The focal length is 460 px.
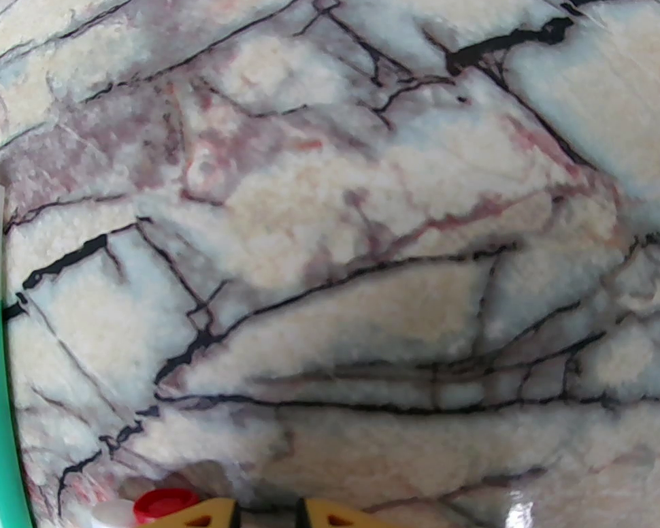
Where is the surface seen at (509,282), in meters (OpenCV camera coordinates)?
(0.037, 0.004, 0.088)

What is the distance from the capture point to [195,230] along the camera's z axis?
10.1cm

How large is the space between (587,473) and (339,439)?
0.060 meters

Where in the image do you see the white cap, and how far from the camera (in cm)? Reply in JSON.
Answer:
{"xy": [111, 516], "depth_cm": 9.2}

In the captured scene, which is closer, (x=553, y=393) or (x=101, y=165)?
(x=553, y=393)

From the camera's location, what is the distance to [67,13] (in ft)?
0.367

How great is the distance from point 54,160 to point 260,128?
63 mm

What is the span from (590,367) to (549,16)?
7.9 cm

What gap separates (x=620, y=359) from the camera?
0.082 metres

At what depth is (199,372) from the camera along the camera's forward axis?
0.328 feet

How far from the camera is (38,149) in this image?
11.1 centimetres

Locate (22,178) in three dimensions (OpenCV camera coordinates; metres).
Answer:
(-0.091, -0.026, 0.112)

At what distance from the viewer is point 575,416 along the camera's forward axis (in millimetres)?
84

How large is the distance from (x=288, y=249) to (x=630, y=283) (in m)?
0.077

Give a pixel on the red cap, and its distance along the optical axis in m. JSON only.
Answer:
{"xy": [166, 502], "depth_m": 0.092}

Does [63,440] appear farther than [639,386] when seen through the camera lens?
Yes

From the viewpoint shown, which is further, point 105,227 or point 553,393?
point 105,227

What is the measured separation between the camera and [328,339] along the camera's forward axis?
0.311ft

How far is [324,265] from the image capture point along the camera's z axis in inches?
3.75
